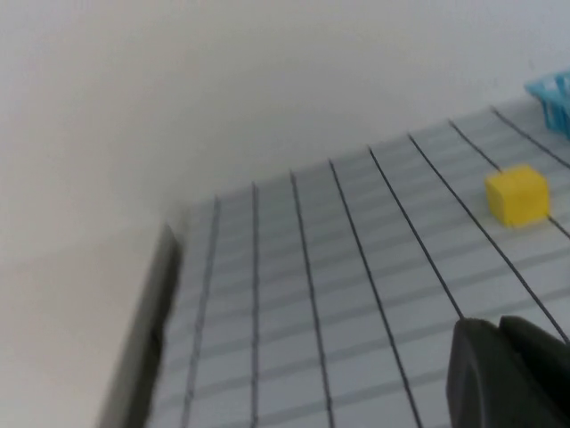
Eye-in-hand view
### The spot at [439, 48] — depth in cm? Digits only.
63.4

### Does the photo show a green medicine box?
no

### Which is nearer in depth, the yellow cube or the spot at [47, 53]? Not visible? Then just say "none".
yellow cube

